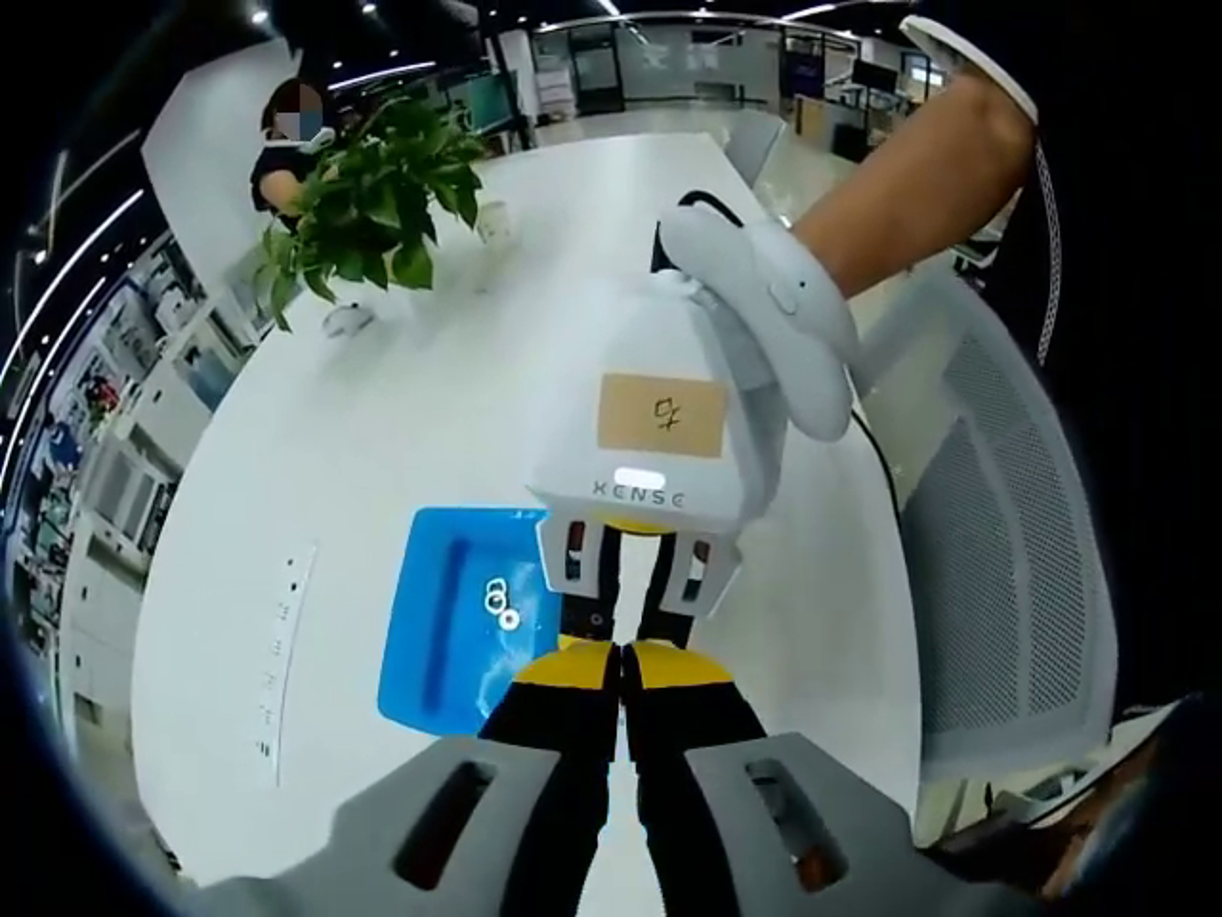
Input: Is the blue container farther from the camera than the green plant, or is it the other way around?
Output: The green plant
